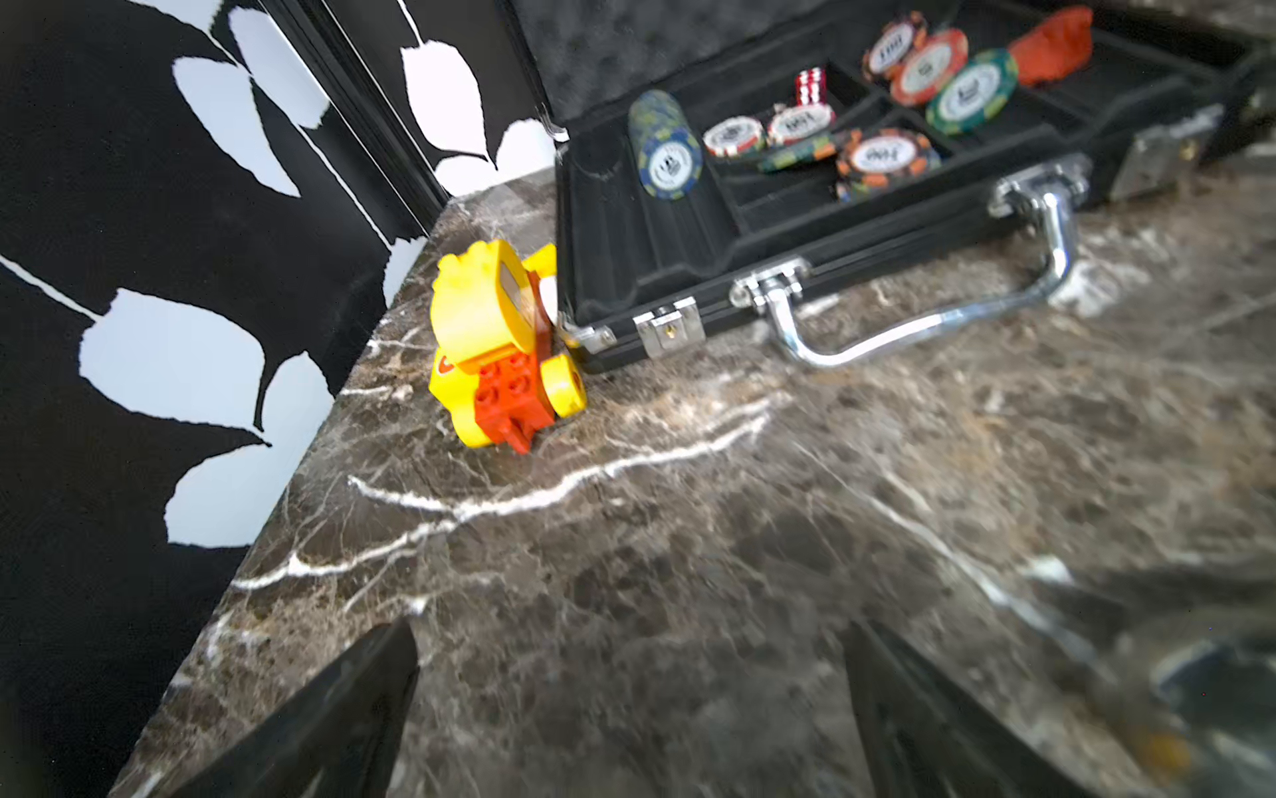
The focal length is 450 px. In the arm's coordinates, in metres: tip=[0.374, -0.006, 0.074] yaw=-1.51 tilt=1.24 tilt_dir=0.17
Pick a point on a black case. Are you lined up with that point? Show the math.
Black case: at (648, 256)
Going straight down, the gripper lands at: (687, 698)
Error right in the image ~ 0.004 m
Error up in the image ~ 0.191 m
Image right, in the arm's axes = (cos(yaw), sin(yaw)) = (cos(-1.51), sin(-1.51)) = (0.061, -0.998)
Image up, in the arm's axes = (-sin(yaw), cos(yaw)) = (0.998, 0.061)
Move = error right * image right + error up * image up = 0.004 * (0.061, -0.998) + 0.191 * (0.998, 0.061) = (0.191, 0.008) m
Goal = tip + move = (0.374, -0.006) + (0.191, 0.008) = (0.565, 0.002) m
Distance to move = sqrt(0.191**2 + 0.008**2) = 0.191 m
Lined up (within 0.02 m)? 0.191 >= 0.02, so no
